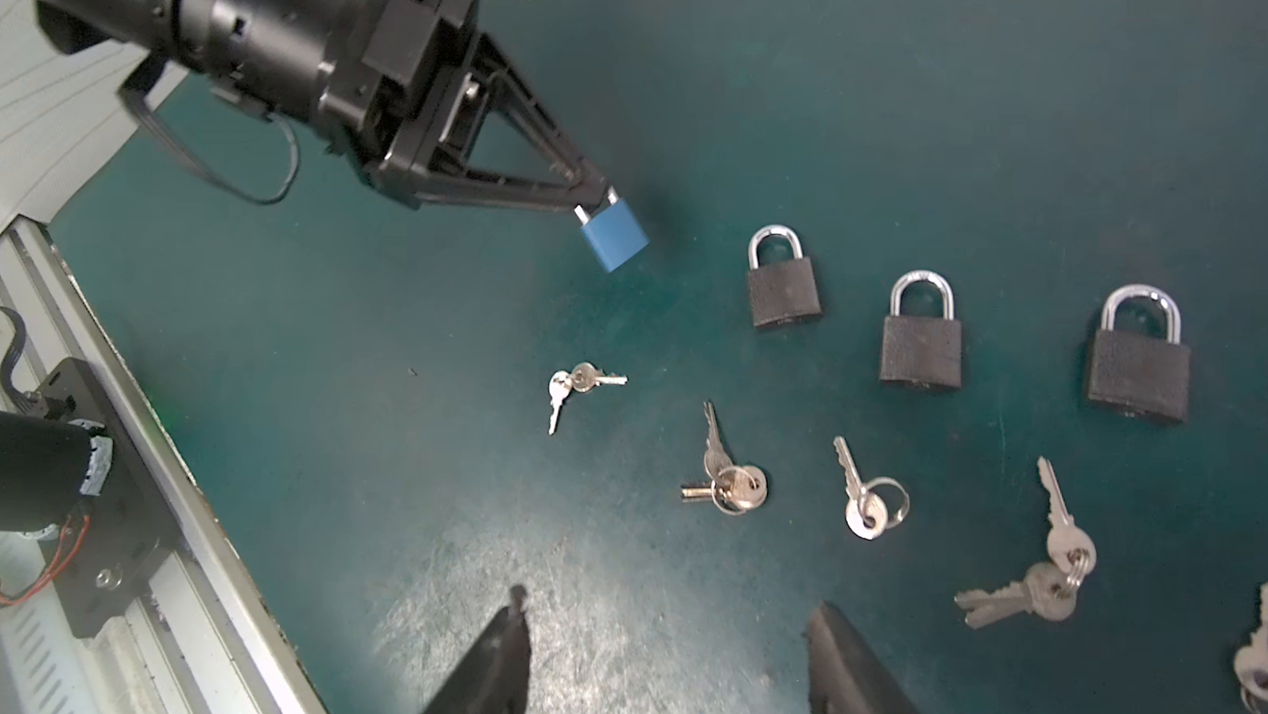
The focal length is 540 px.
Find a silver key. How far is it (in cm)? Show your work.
Pixel: (1036, 596)
Opposite edges: (967, 623), (1065, 585)
Size in the image = sqrt((1065 - 967)^2 + (623 - 585)^2) = 105 px
True size: about 3.7 cm
Depth = focal length * true size / size in the image = 540 * 3.7 / 105 = 19.0 cm
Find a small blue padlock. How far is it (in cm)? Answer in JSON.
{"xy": [615, 235], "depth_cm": 25.4}
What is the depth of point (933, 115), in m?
0.284
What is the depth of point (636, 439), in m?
0.266
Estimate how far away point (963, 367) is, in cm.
23.7
